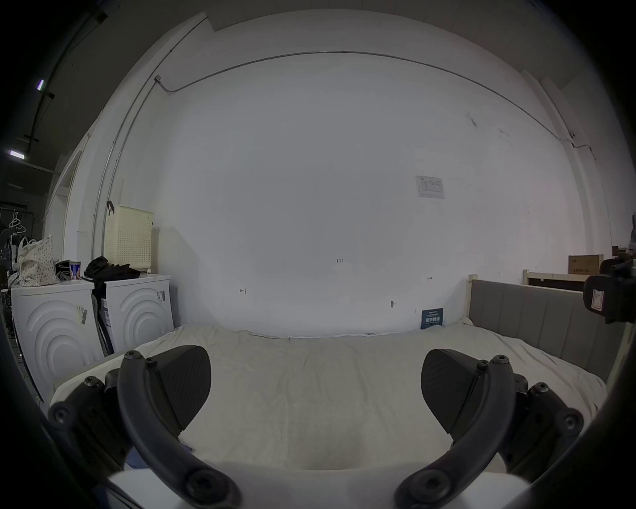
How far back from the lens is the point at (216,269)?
Somewhere near 47.7 inches.
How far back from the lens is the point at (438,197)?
Somewhere near 44.4 inches.
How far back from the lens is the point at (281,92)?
Somewhere near 47.8 inches.
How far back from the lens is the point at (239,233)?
Somewhere near 47.4 inches.
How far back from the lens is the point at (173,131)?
Somewhere near 51.3 inches.
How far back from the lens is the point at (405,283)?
Somewhere near 44.4 inches.
